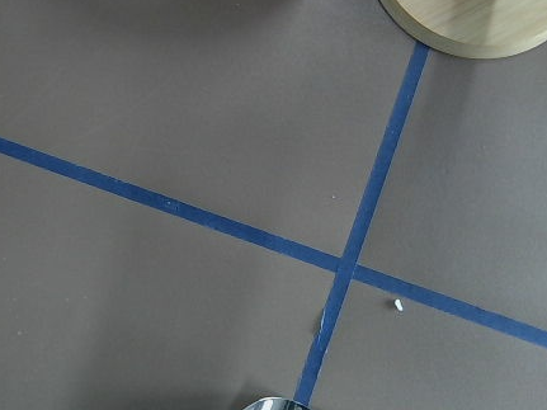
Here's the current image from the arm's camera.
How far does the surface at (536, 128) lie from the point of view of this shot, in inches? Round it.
Around 15 inches.
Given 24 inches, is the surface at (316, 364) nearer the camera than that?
yes
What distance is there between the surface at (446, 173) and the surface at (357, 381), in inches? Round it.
Around 6 inches, point to point.
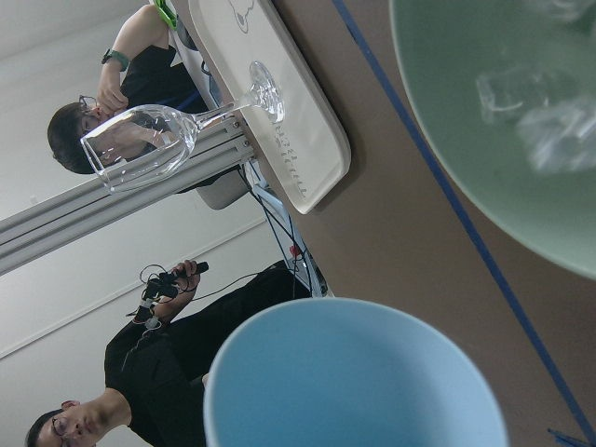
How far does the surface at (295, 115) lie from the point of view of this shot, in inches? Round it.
Around 17 inches.
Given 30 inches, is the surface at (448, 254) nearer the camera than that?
yes
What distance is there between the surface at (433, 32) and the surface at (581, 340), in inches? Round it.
Around 7 inches, point to point.
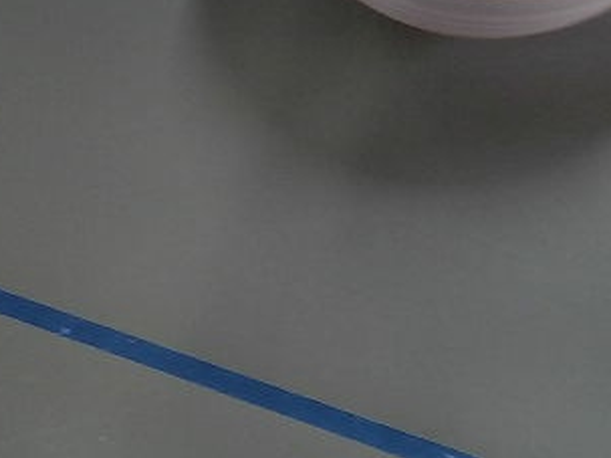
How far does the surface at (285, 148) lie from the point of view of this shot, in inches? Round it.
Around 16 inches.
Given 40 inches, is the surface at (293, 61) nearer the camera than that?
yes
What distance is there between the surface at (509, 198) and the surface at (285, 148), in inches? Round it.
Around 4 inches, point to point.
